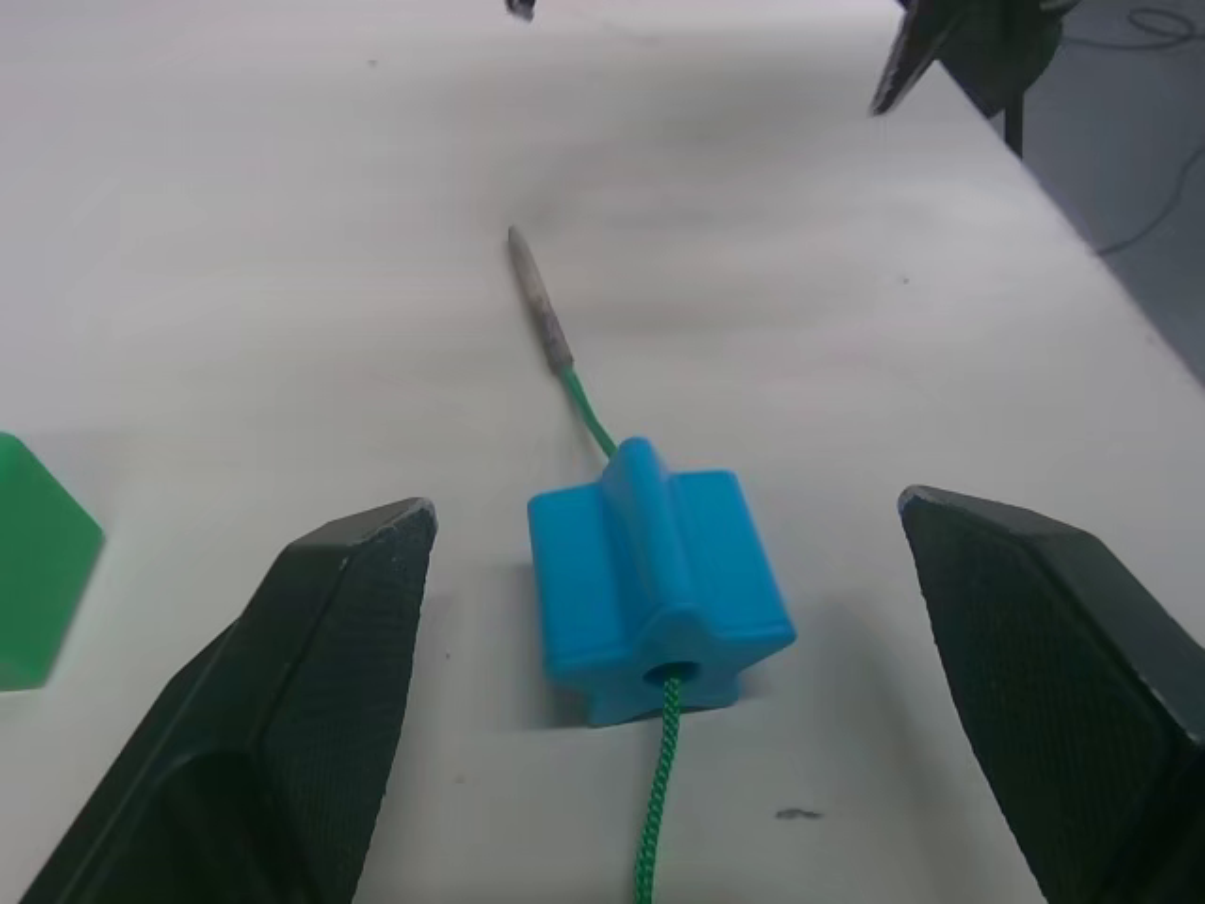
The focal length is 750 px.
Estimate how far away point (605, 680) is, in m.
0.095
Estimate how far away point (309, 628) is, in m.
0.065
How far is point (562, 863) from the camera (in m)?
0.094
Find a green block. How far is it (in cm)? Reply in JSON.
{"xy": [51, 537], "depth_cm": 11.6}
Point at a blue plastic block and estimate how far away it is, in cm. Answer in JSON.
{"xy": [654, 579], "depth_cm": 9.1}
